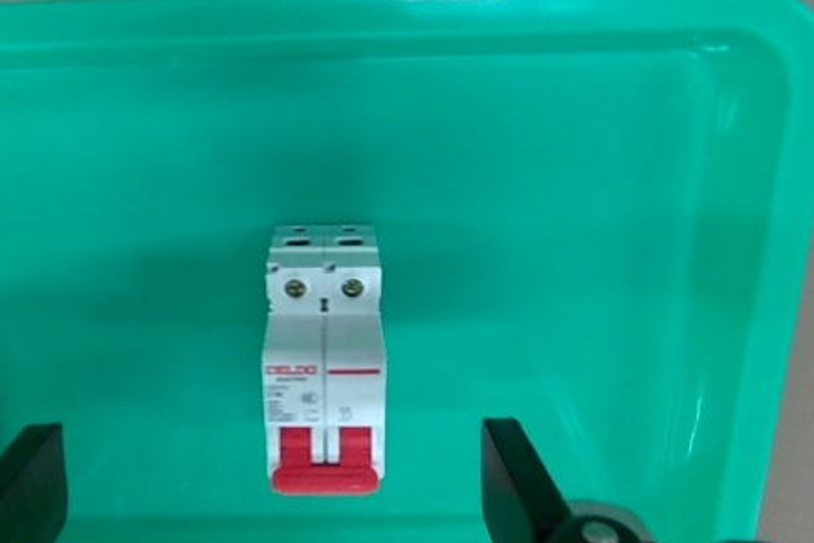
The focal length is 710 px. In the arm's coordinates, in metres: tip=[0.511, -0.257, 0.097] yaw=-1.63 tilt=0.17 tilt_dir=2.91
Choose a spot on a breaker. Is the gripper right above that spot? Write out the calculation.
Breaker: at (325, 342)
Spot straight below the gripper: (285, 335)
Error right in the picture ≈ 0.012 m
Error up in the picture ≈ -0.002 m
Picture right, in the arm's axes = (cos(yaw), sin(yaw)) = (cos(-1.63), sin(-1.63)) = (-0.059, -0.998)
Picture up, in the arm's axes = (-sin(yaw), cos(yaw)) = (0.998, -0.059)
Move = error right × picture right + error up × picture up = 0.012 × (-0.059, -0.998) + (-0.002) × (0.998, -0.059) = (-0.003, -0.012) m
New position = tip + move = (0.511, -0.257) + (-0.003, -0.012) = (0.508, -0.269) m
Distance to move = √((-0.003)² + (-0.012)²) = 0.012 m
Lined up (within 0.02 m)? 0.012 < 0.02, so yes
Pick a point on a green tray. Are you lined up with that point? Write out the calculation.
Green tray: at (44, 189)
Spot straight below the gripper: (285, 335)
Error right in the picture ≈ -0.090 m
Error up in the picture ≈ 0.027 m
Picture right, in the arm's axes = (cos(yaw), sin(yaw)) = (cos(-1.63), sin(-1.63)) = (-0.059, -0.998)
Picture up, in the arm's axes = (-sin(yaw), cos(yaw)) = (0.998, -0.059)
Move = error right × picture right + error up × picture up = -0.090 × (-0.059, -0.998) + 0.027 × (0.998, -0.059) = (0.032, 0.088) m
New position = tip + move = (0.511, -0.257) + (0.032, 0.088) = (0.543, -0.169) m
Distance to move = √(0.032² + 0.088²) = 0.094 m
Lined up (within 0.02 m)? 0.094 ≥ 0.02, so no
